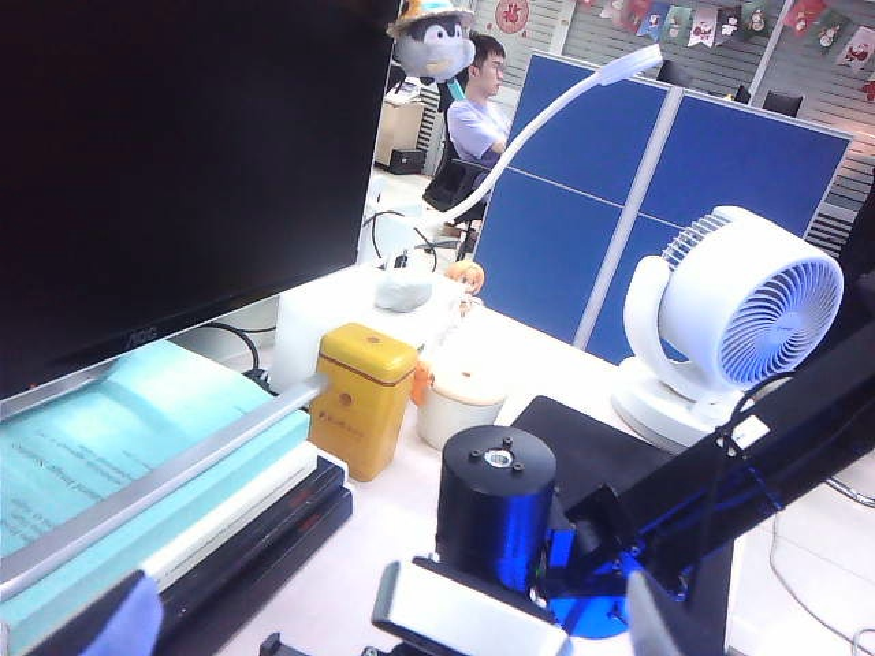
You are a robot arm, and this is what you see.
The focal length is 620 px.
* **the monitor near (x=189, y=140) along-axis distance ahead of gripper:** 32.4 centimeters
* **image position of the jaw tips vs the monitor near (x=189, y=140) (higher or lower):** lower
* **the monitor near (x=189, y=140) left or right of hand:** left
